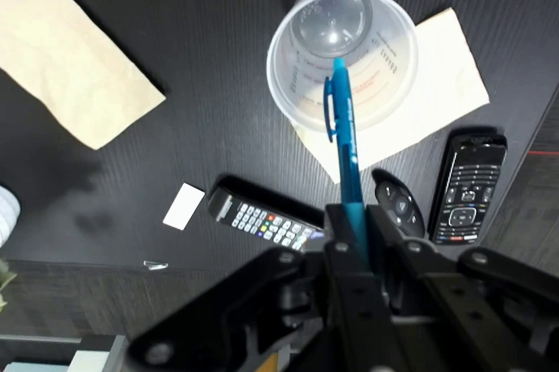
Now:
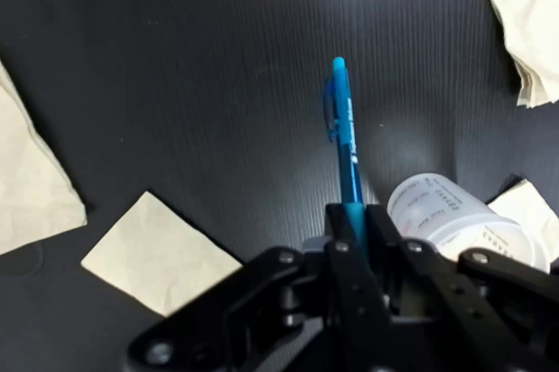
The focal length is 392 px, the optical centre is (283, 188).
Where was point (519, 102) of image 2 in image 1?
out of view
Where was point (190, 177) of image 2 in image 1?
out of view
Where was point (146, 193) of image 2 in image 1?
out of view
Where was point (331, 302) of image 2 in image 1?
on the gripper
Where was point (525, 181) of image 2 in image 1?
[449, 8]
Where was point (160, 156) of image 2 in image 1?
out of view
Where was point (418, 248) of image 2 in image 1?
on the gripper
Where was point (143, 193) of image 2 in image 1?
out of view
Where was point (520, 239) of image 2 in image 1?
[405, 40]
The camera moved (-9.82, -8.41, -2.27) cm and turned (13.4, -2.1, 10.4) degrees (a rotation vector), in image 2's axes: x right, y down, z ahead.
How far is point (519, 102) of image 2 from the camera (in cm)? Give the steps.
Match in image 1: out of view, so can't triangulate
Depth by eye ≈ 32.3 cm
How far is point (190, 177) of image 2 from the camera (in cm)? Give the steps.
Match in image 1: out of view, so can't triangulate
Depth by eye ≈ 34.6 cm
